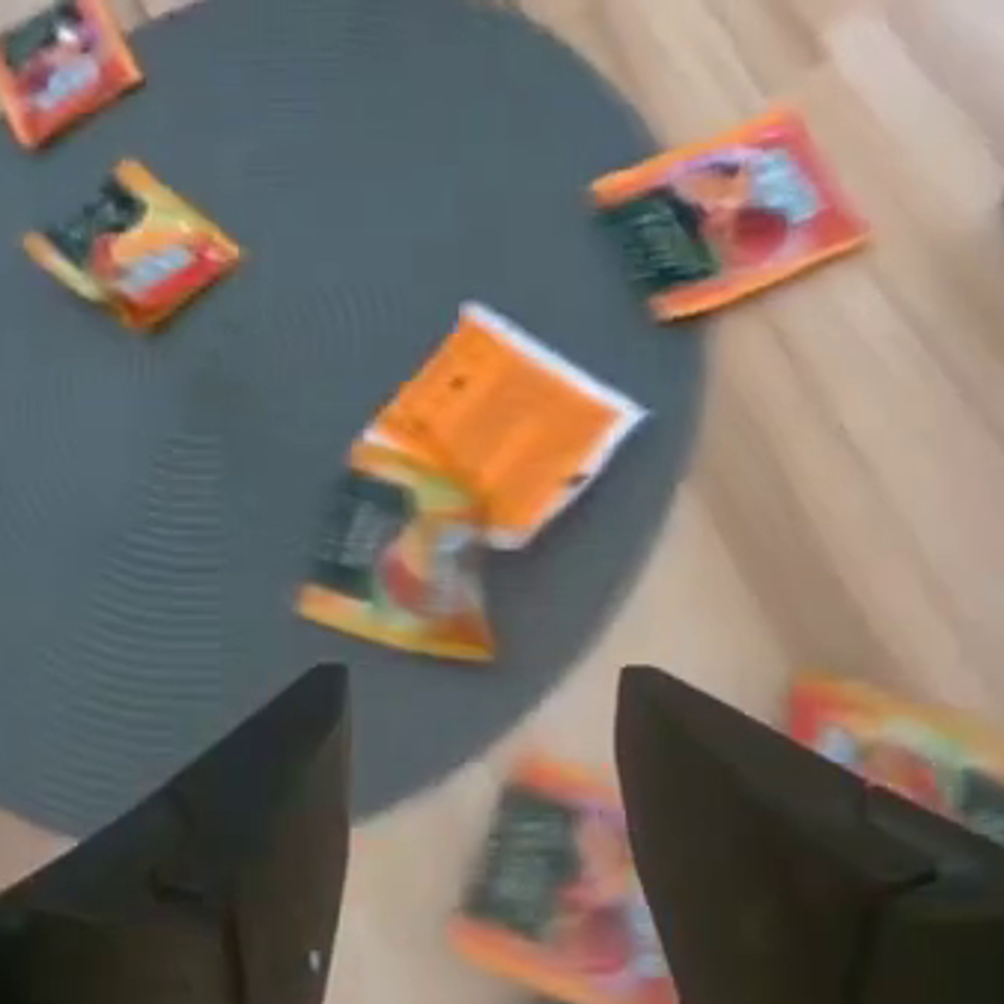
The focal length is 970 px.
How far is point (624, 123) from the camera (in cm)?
36.6
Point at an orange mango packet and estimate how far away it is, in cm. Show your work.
Location: (394, 591)
Edge pixels: (389, 646), (444, 479)
Apparent size = √((444 - 389)² + (646 - 479)²) = 176 px
Physical size ≈ 6.1 cm
Depth = focal length × physical size / apparent size = 970 × 6.1 / 176 = 33.6 cm
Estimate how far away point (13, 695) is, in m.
0.36
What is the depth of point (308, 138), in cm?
40.3
